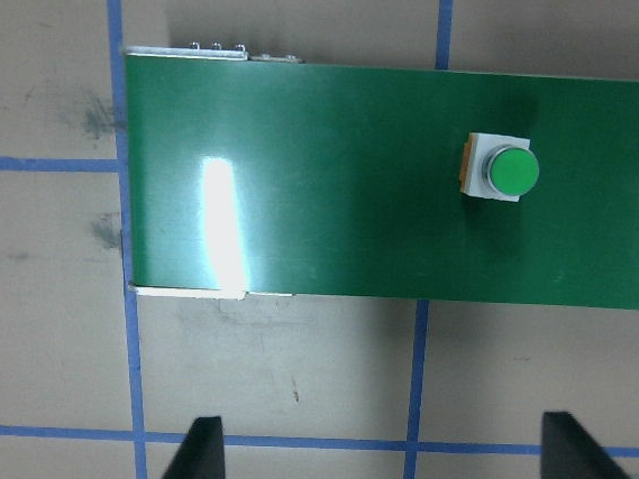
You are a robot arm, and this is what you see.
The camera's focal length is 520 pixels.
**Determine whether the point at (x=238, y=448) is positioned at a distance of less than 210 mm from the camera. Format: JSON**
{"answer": false}

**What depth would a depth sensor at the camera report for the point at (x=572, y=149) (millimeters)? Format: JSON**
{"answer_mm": 331}

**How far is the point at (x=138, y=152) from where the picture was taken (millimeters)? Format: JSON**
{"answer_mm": 342}

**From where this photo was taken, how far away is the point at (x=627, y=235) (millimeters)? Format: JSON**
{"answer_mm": 341}

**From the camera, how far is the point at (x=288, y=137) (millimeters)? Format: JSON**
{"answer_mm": 336}

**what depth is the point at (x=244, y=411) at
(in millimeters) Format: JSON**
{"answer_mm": 453}

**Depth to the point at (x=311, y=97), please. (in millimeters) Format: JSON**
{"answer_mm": 329}

